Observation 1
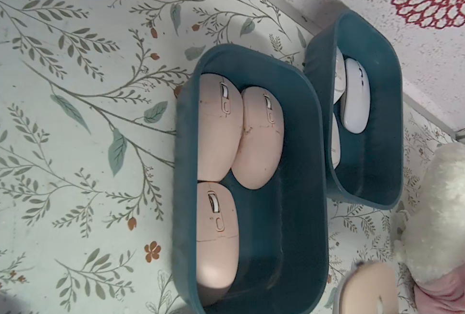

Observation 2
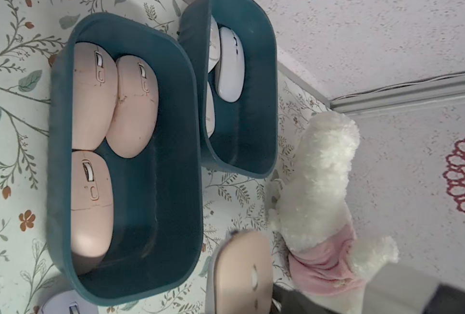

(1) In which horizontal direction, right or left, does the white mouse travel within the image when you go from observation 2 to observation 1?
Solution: Right
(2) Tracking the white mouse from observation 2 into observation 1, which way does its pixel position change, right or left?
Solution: Right
